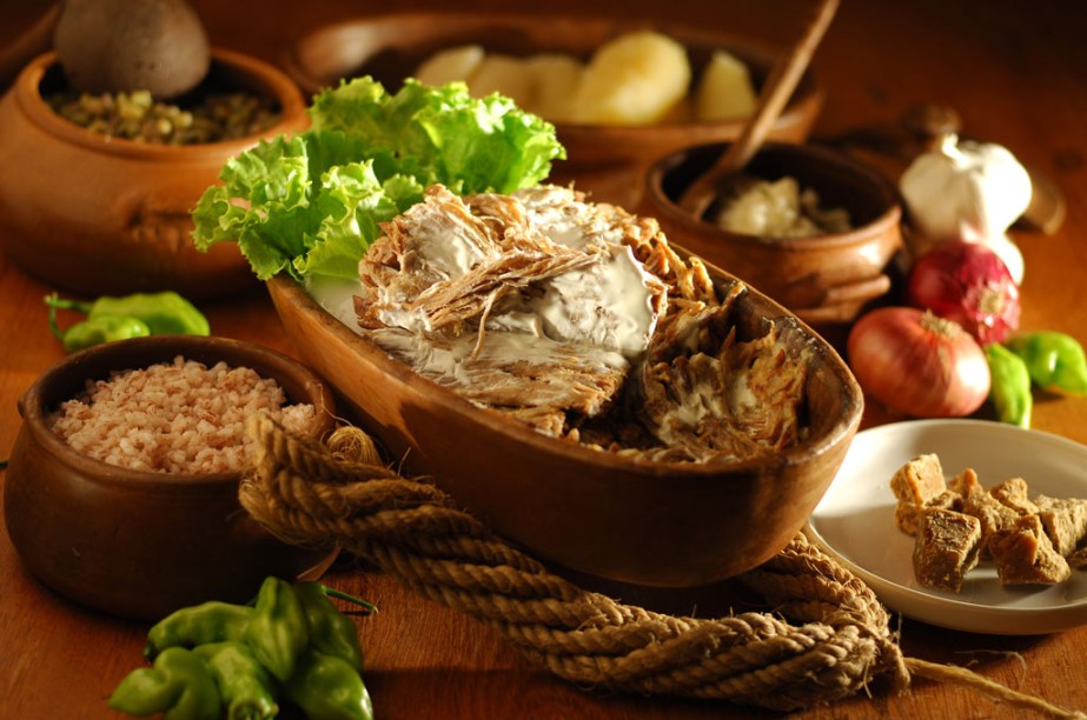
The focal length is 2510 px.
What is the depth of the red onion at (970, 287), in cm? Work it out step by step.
Endpoints: (913, 264), (1018, 325)
True span ≈ 5.6 cm
Apparent span = √((1018 - 913)² + (325 - 264)²) = 121 px
Distance = focal length · true span / apparent span = 2510 · 5.6 / 121 = 116.2 cm
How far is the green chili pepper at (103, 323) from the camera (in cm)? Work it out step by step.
Endpoints: (56, 339), (140, 320)
True span ≈ 3.8 cm
Apparent span = √((140 - 56)² + (339 - 320)²) = 86 px
Distance = focal length · true span / apparent span = 2510 · 3.8 / 86 = 110.9 cm
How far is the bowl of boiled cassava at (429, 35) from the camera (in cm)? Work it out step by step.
Endpoints: (289, 72), (822, 99)
True span ≈ 29.0 cm
Apparent span = √((822 - 289)² + (99 - 72)²) = 534 px
Distance = focal length · true span / apparent span = 2510 · 29.0 / 534 = 136.3 cm
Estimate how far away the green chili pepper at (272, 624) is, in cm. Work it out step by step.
Endpoints: (294, 588), (264, 667)
True span ≈ 3.0 cm
Apparent span = √((294 - 264)² + (667 - 588)²) = 85 px
Distance = focal length · true span / apparent span = 2510 · 3.0 / 85 = 88.6 cm
